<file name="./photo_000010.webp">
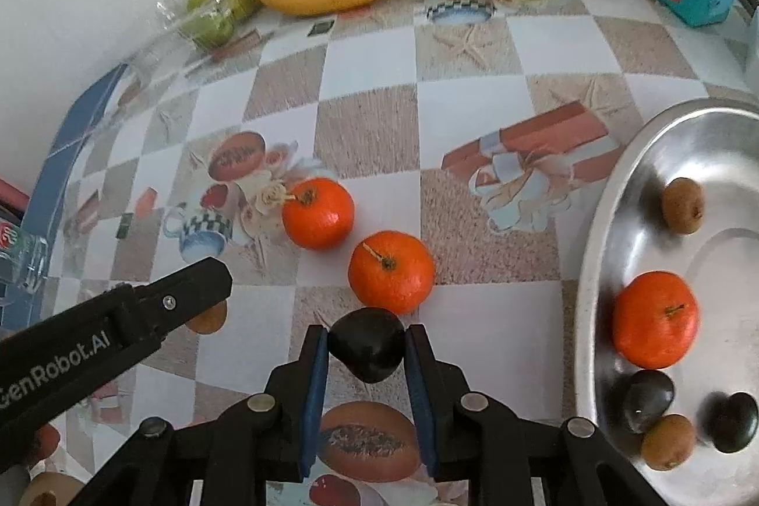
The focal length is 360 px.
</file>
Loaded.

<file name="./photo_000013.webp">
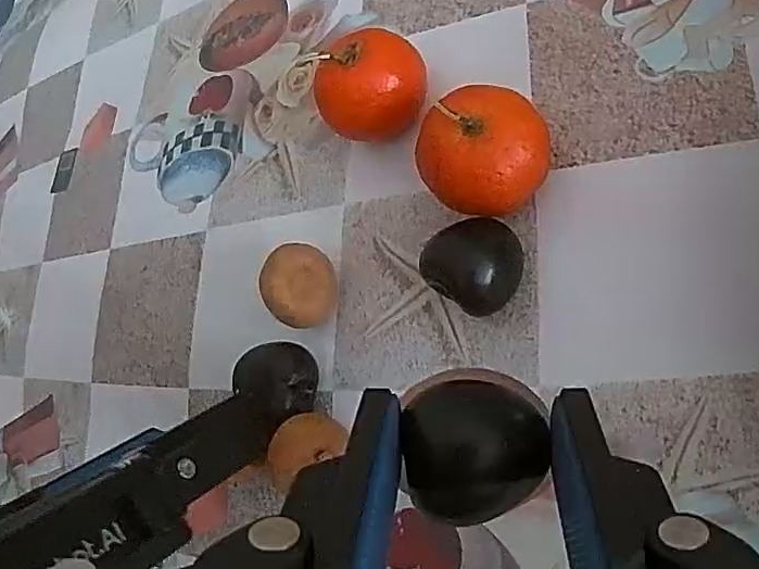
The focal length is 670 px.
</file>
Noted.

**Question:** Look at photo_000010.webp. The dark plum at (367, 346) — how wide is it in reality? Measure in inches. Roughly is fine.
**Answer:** Probably around 1 inch.

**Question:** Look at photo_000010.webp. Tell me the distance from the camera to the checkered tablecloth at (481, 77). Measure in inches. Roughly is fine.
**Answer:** That's 7 inches.

